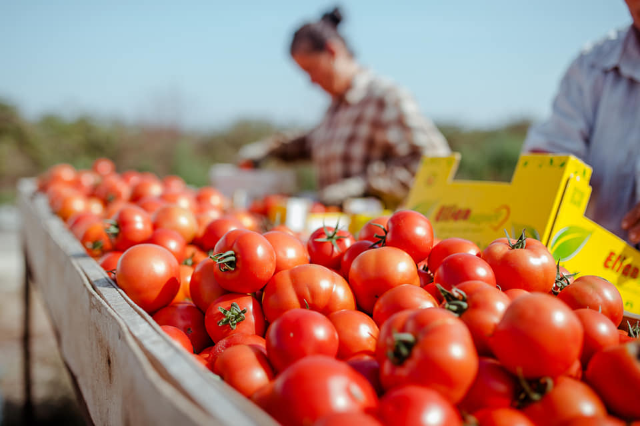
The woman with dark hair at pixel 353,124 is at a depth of 210.4 centimetres.
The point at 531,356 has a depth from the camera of 60.4 centimetres.
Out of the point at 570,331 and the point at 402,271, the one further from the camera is the point at 402,271.
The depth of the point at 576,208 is 101.3 centimetres.
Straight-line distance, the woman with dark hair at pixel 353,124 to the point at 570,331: 156.8 centimetres.
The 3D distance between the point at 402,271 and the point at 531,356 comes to 24.1 centimetres.
